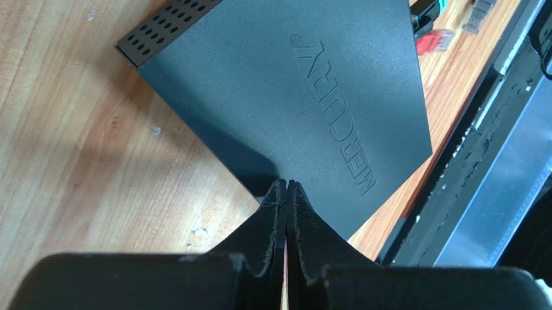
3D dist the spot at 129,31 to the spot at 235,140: 0.048 metres.
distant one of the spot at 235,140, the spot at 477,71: The spot at 477,71.
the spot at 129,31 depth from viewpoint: 0.114 metres.
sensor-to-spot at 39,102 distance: 0.107 metres.
